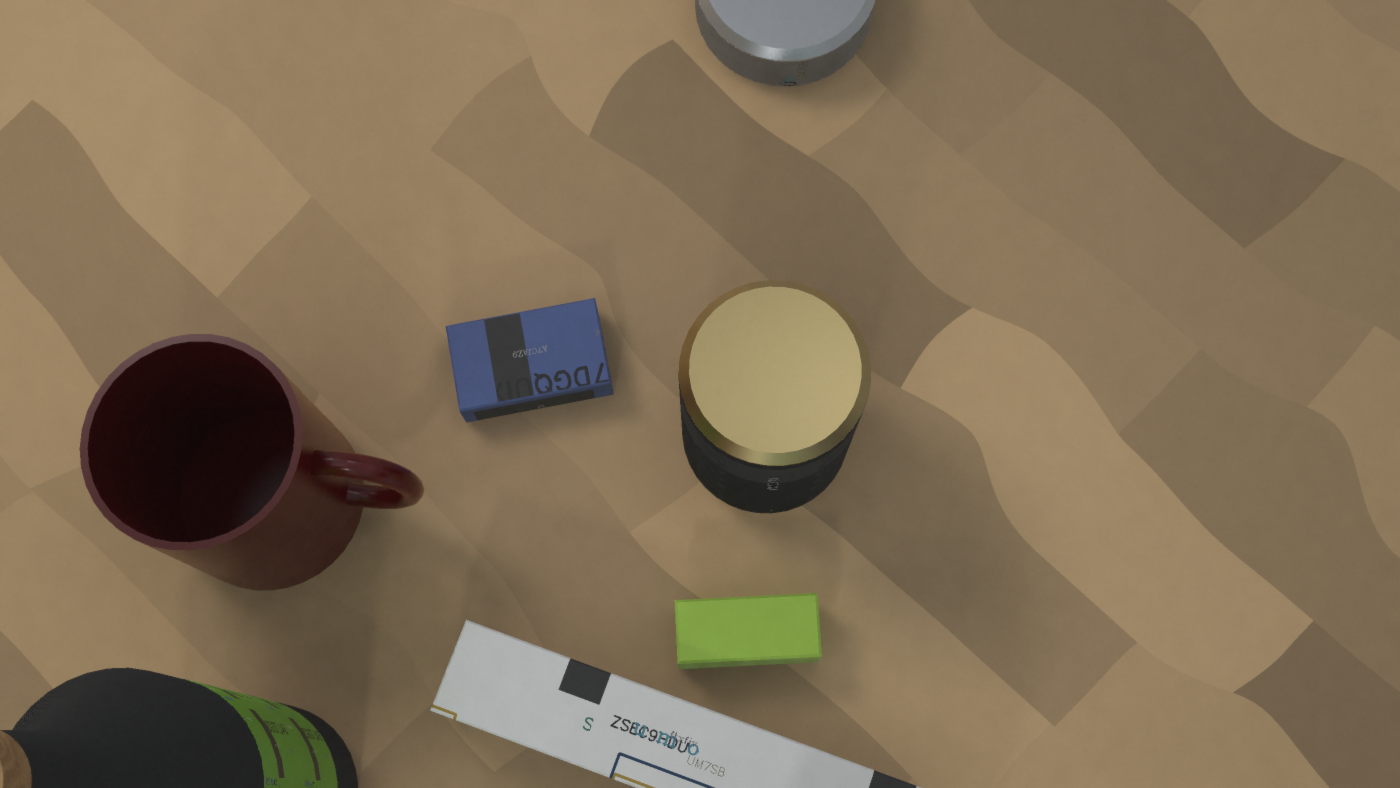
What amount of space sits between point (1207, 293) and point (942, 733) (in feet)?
0.773

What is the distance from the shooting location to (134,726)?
18.69 inches

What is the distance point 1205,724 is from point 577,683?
0.270m

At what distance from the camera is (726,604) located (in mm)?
672

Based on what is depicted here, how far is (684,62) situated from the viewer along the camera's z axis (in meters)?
0.765

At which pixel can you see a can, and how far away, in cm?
(771,394), 61.0 cm

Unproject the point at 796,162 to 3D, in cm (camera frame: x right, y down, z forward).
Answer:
(4.5, -10.8, 75.2)

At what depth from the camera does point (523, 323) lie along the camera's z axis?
70.9 cm

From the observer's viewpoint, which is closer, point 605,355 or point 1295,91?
point 605,355

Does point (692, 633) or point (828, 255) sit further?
point (828, 255)

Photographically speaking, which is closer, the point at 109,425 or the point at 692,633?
the point at 109,425

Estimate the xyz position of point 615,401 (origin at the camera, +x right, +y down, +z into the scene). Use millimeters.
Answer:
(-38, 3, 723)

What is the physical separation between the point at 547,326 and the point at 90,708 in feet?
0.944

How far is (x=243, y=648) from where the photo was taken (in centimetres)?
69.6

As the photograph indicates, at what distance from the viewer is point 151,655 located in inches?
27.39

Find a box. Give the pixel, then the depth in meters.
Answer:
(529, 360), 0.705 meters

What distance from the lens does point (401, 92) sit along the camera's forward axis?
761mm

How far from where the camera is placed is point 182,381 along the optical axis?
651mm

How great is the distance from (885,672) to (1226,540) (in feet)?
0.532
